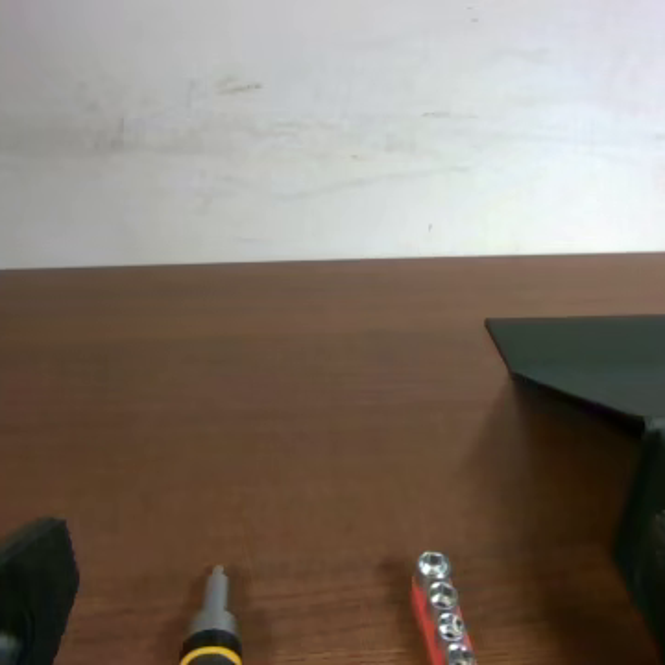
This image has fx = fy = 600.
### How far off are the gripper fingertips from the screwdriver? Answer in millimeters. No need to be exact.
Close to 182 mm.

